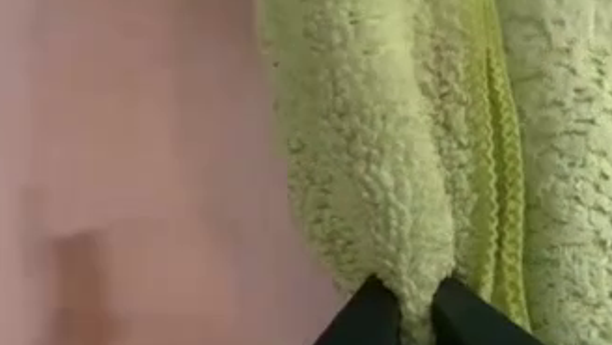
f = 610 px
- Am I right that point x=568, y=280 is closer to the camera than point x=38, y=232, or not?
= Yes
- Which lies at the greater depth: point x=334, y=243 or point x=441, y=342?
= point x=334, y=243
- depth from camera for point x=463, y=148
Use centimeters. No need to be exact. Just the number.
= 11
- Depth of point x=249, y=112 from the viewer (centimeters)? No need to be exact. Just the number.
= 13
- How far are point x=38, y=232 and point x=568, y=280 from each other (centimeters)? No need to be exact. Just the number.
= 10
- distance camera point x=290, y=120
Use centimeters. No need to be exact. Just the number.
= 12
